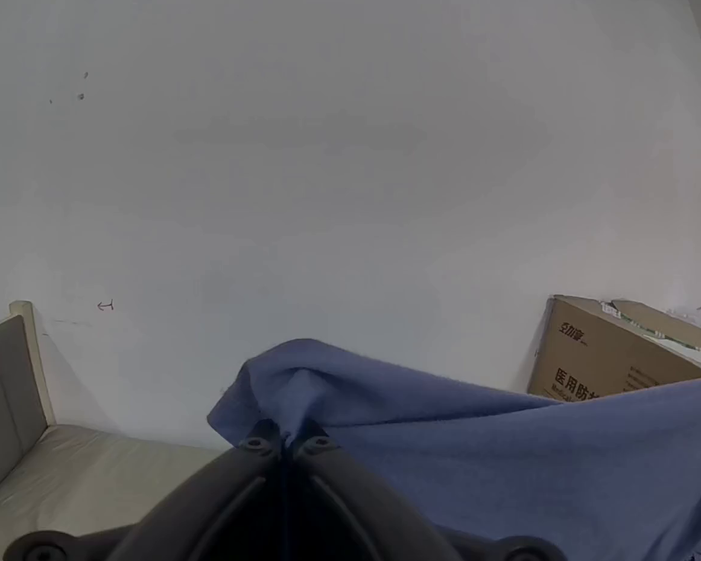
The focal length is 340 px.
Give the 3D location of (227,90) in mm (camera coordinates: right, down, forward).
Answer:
(-265, -439, 671)

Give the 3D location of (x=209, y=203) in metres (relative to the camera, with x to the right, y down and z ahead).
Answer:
(-0.317, -0.177, 0.721)

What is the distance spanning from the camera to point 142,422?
804 millimetres

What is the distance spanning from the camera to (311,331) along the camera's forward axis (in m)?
0.834

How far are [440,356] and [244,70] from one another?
880 mm

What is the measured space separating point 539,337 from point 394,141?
72.7 cm

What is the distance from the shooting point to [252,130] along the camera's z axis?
70.4cm

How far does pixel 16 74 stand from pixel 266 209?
2.842ft

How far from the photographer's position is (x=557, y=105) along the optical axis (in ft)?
2.706

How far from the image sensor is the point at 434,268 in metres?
0.858

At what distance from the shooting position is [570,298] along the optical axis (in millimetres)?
933

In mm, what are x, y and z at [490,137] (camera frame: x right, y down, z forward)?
(378, -365, 810)

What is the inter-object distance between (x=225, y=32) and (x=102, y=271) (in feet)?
2.194

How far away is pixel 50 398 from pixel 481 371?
132.3 centimetres

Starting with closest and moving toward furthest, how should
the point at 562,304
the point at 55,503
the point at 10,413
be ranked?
1. the point at 55,503
2. the point at 10,413
3. the point at 562,304

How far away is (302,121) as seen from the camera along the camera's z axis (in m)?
0.720

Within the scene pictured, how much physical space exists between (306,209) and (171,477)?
0.741 m

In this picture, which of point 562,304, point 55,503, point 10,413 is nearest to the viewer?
point 55,503

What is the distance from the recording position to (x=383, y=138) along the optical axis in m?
0.763

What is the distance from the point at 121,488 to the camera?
59.0cm

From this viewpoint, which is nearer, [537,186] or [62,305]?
[62,305]

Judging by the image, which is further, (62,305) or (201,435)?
(201,435)

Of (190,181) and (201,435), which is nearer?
(190,181)
